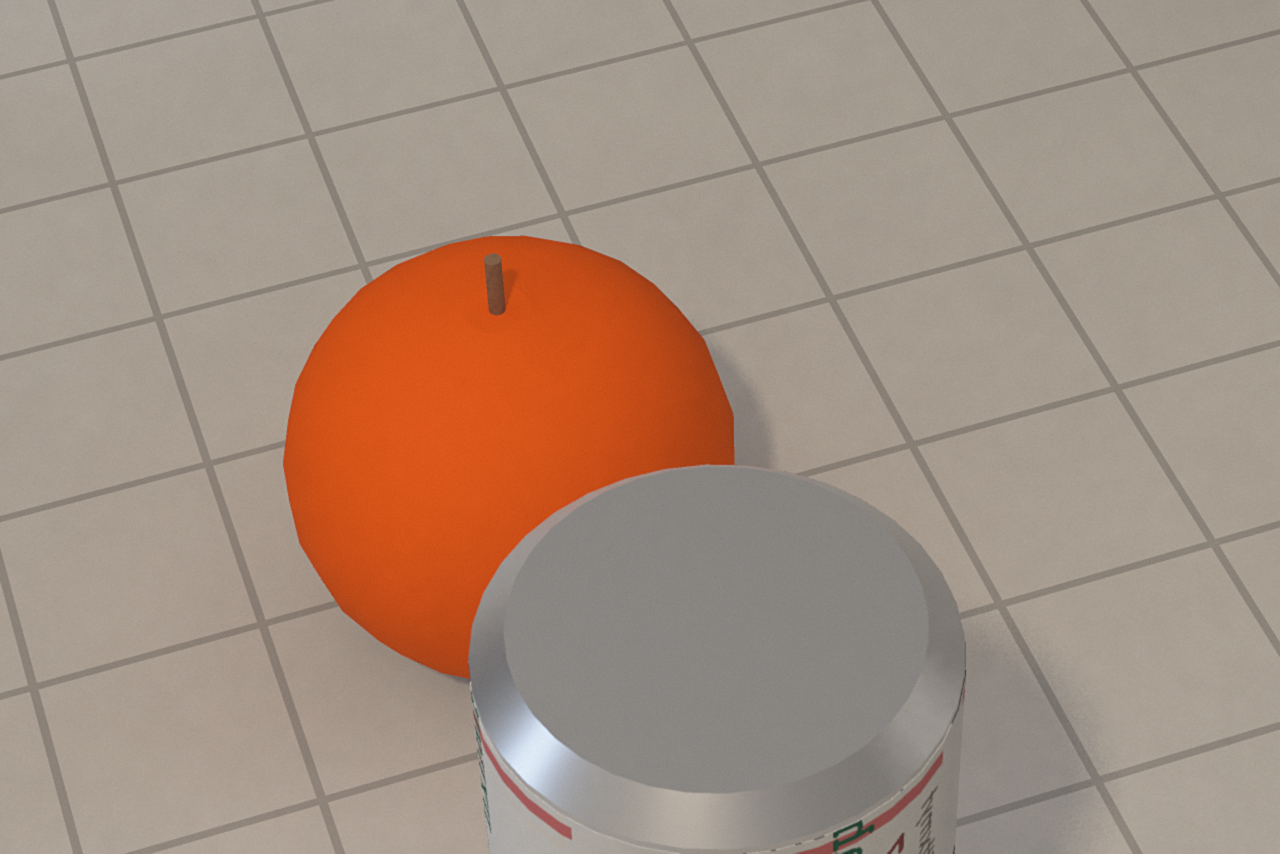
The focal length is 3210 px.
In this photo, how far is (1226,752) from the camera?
493mm

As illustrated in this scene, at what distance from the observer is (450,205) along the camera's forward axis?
1.916 feet

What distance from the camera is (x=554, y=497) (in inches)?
18.23

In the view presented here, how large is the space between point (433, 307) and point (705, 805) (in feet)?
0.542

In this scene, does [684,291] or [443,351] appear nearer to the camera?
[443,351]

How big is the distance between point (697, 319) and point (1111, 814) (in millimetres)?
125

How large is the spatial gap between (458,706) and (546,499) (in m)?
0.055

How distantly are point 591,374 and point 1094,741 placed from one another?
0.099m

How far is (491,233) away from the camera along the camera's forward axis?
1.898 ft

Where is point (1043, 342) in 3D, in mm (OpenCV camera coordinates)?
(70, -15, 555)

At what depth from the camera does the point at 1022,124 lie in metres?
0.594

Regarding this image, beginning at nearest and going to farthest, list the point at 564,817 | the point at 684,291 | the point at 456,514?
the point at 564,817 < the point at 456,514 < the point at 684,291

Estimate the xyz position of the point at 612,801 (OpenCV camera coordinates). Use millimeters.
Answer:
(-3, 38, 326)

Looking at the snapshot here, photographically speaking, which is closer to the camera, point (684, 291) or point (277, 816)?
point (277, 816)

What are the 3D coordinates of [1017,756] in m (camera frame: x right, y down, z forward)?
(0.058, 0.051, 0.494)

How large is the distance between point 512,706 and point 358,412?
0.468 ft

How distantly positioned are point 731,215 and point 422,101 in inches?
2.62

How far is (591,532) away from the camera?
349mm

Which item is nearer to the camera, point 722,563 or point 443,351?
point 722,563

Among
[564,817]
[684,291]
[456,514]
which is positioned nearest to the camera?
[564,817]

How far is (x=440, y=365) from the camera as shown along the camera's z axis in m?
0.468

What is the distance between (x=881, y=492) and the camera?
0.532 m

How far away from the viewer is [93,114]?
60.5 centimetres
